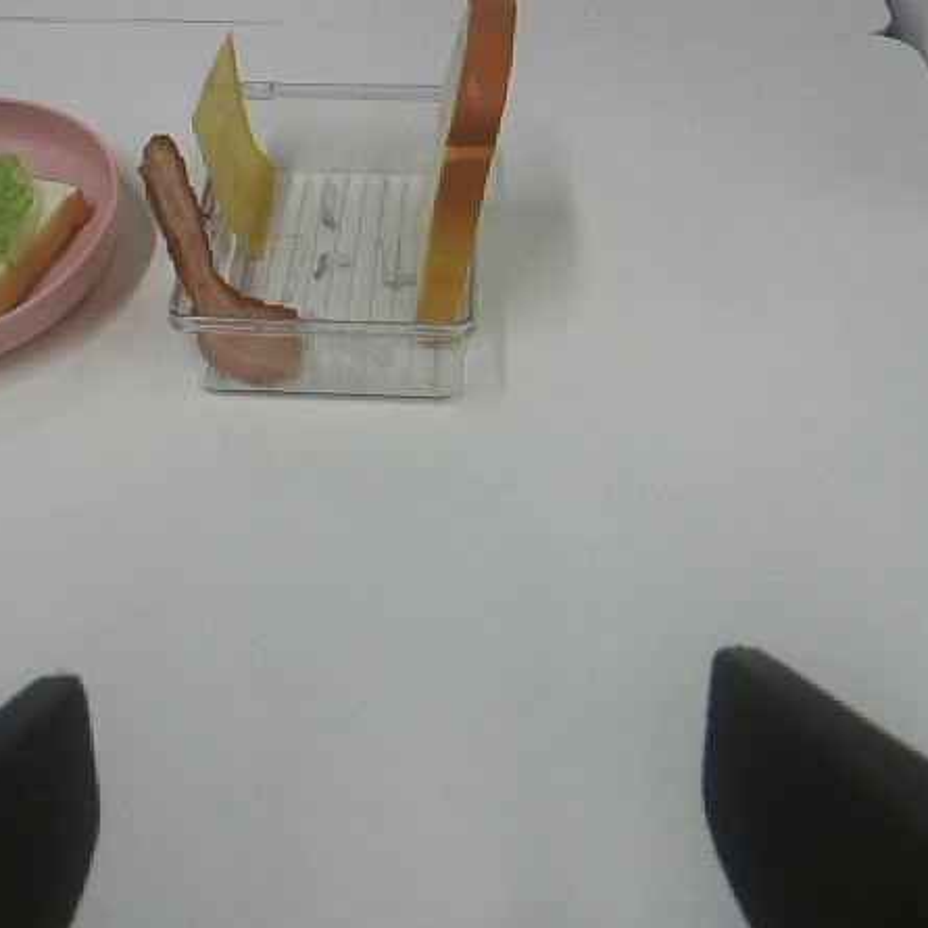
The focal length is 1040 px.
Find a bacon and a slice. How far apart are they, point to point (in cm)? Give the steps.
Bacon: pixel (261, 359), depth ≈ 46.5 cm
Slice: pixel (482, 53), depth ≈ 41.1 cm
Gap across the image ≈ 14.8 cm
Depth gap = 46.5 − 41.1 = 5.4 cm
Total distance = √(gap across the image² + depth gap²) = √(14.8² + 5.4²) = 15.8 cm
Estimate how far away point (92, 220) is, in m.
0.551
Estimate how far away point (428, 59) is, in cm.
66.2
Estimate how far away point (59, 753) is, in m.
0.107
